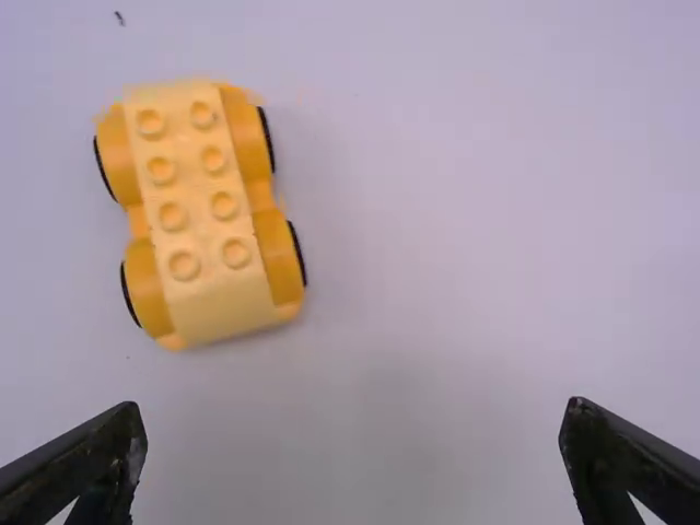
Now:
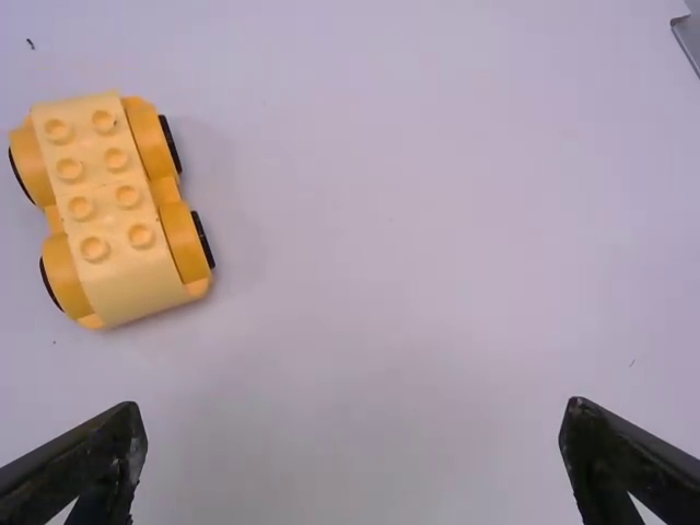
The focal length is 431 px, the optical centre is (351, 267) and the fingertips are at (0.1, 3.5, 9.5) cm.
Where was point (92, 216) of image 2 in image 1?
[183, 226]
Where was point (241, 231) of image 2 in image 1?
[334, 243]
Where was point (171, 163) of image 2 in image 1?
[267, 164]
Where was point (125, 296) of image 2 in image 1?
[211, 318]
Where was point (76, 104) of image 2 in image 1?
[171, 92]
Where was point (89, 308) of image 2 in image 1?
[171, 328]
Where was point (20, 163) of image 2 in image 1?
[105, 156]
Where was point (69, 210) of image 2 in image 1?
[158, 218]
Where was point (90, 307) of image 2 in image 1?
[172, 327]
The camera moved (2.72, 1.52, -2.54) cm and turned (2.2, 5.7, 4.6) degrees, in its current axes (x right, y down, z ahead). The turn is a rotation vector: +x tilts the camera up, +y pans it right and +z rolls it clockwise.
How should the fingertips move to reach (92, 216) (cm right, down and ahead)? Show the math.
Match in image 1: (183, 226)
Lens distortion: small
With the camera's turn undone = (183, 226) rotated by (-2.2, -5.7, -4.6) degrees = (130, 257)
Parallax in y = 257 − 216 = 41 px
Pixels from centre = 257 − 267 = -10 px
Depth = (focal length × move down − pixels from centre × move ahead) / parallax = (431 × 1.52 − (-10) × (-2.54)) / 41 = (655.12 − 25.4) / 41 = 629.72 / 41 = 15.4 cm
Right of the camera ≈ -9.4 cm
Down from the camera ≈ -1.9 cm
From the fingertips = (right, down, depth) − fingertips = (-9.4, -1.9, 15.4) − (0.1, 3.5, 9.5) = (-9.5, -5.4, 5.9) cm
Between the fingers? no
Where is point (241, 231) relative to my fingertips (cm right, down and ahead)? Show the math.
Match in image 1: (334, 243)
Lens distortion: small
With the camera's turn undone = (334, 243) rotated by (-2.2, -5.7, -4.6) degrees = (290, 263)
Parallax in x = 290 − 241 = 49 px
Pixels from centre = 290 − 351 = -61 px
Depth = (focal length × move right − pixels from centre × move ahead) / parallax = (431 × 2.72 − (-61) × (-2.54)) / 49 = (1172.32 − 154.94) / 49 = 1017.38 / 49 = 20.8 cm
Right of the camera = (x − centre x) × depth / focal length = (241 − 351) × 20.8 / 431 = -5.3 cm
Down from the camera = (y − centre y) × depth / focal length = (231 − 267) × 20.8 / 431 = -1.7 cm
From the fingertips = (right, down, depth) − fingertips = (-5.3, -1.7, 20.8) − (0.1, 3.5, 9.5) = (-5.4, -5.2, 11.3) cm
Between the fingers? no
